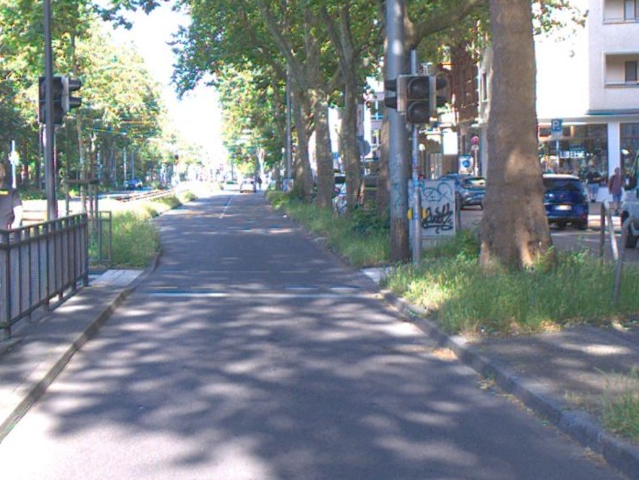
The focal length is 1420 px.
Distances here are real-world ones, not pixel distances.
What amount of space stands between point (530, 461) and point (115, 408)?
10.5 ft

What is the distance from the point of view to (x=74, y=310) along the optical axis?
16.5m

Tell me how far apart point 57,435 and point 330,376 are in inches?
132

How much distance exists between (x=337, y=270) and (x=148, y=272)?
11.3 feet

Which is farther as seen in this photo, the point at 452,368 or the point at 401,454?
the point at 452,368

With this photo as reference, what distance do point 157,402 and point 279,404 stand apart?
3.02 ft

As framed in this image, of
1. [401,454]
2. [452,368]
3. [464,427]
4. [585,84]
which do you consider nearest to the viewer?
[401,454]

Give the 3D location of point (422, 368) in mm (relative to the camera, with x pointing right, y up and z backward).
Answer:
(901, -1063, -12420)

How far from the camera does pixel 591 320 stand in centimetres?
1399

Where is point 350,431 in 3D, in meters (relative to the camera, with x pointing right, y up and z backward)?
(0.19, -1.16, -9.07)

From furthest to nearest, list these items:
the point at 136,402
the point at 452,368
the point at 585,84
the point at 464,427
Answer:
the point at 585,84
the point at 452,368
the point at 136,402
the point at 464,427

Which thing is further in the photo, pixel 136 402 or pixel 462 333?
pixel 462 333

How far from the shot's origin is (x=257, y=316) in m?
17.1

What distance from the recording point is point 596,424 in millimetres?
8677

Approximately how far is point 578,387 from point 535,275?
7.12m

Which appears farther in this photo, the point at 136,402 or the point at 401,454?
the point at 136,402

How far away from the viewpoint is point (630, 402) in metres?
8.55

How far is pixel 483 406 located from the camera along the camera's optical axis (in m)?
10.4

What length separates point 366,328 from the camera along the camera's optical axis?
1581 centimetres

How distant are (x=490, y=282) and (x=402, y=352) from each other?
5.43 ft

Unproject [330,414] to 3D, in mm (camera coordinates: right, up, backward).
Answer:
(77, -1143, -9832)

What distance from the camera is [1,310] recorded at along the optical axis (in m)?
12.5

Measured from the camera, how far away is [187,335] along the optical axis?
48.8 feet
